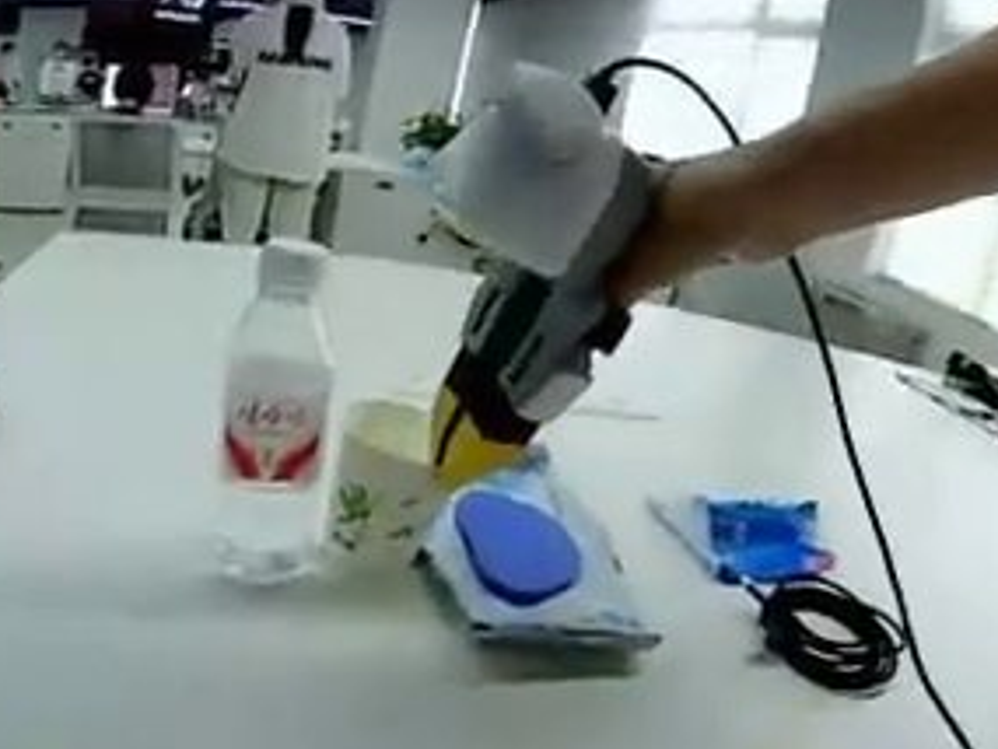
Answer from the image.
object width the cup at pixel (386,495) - 5.5 cm
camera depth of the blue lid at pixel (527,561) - 43.8 cm
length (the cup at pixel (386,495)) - 9.0 cm
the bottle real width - 4.9 cm
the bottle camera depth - 33.3 cm
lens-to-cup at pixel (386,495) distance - 38.0 cm
